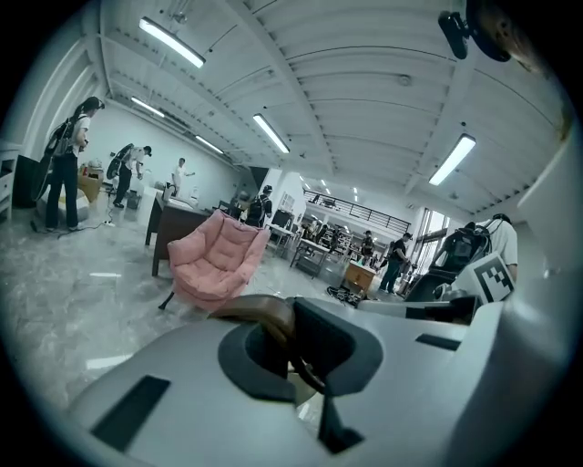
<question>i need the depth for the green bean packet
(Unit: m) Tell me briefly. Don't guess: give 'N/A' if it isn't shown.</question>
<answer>N/A</answer>
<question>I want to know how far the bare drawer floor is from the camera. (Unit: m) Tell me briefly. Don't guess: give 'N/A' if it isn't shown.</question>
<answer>N/A</answer>
